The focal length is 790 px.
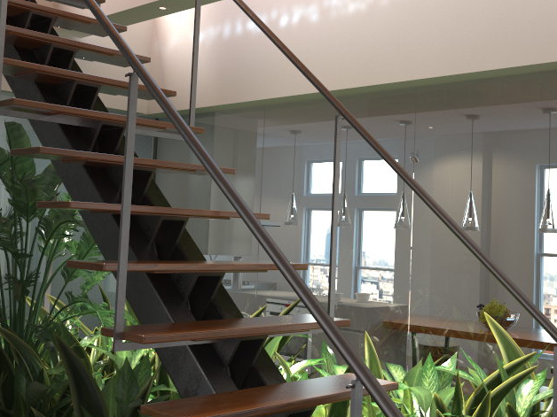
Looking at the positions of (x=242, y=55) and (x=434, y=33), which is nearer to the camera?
(x=434, y=33)

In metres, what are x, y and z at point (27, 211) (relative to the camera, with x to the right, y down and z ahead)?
(-1.20, 0.01, 3.87)

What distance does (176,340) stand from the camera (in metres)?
2.04

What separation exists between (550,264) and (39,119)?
2286 millimetres

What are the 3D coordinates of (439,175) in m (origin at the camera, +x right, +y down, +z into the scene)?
(0.83, -0.17, 4.02)

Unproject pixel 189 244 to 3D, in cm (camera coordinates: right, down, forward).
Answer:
(-30, 12, 266)

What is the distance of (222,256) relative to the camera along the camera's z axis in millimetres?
5255

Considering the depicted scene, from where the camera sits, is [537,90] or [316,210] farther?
[316,210]

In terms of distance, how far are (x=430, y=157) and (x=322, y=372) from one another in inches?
49.8

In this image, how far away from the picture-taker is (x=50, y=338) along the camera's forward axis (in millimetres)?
3577

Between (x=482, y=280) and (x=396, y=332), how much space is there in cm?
61

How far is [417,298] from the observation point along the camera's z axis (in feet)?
13.4

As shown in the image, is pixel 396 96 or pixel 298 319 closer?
pixel 298 319

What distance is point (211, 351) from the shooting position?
2278mm

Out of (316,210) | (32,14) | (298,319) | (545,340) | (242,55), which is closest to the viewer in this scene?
(298,319)

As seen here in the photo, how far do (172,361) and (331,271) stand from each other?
0.59m

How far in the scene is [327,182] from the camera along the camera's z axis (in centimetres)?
460

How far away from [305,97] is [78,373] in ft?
8.21

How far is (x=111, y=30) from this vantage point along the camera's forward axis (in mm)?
2128

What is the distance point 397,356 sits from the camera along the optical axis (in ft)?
13.7

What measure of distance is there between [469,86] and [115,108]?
2668 millimetres

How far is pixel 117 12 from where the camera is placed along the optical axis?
15.3ft

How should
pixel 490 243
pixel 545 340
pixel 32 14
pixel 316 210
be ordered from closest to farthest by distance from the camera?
pixel 32 14
pixel 545 340
pixel 490 243
pixel 316 210
